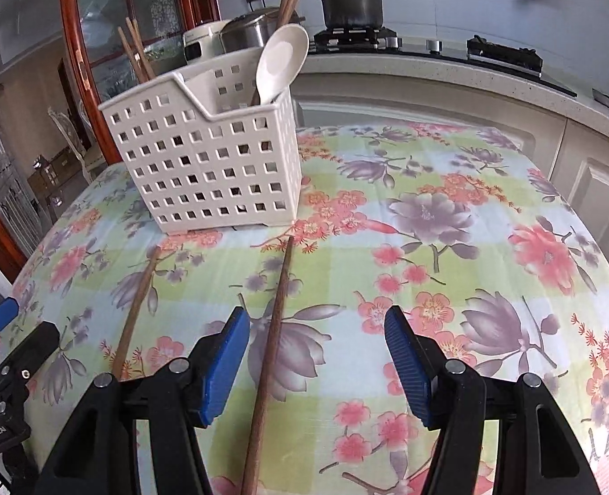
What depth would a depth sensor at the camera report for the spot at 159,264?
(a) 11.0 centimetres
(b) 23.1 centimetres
b

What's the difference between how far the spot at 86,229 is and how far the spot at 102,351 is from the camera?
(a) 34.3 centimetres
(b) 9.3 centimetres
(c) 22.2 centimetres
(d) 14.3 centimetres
d

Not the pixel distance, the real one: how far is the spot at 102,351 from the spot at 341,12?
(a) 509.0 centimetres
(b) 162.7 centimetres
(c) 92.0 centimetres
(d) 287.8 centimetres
c

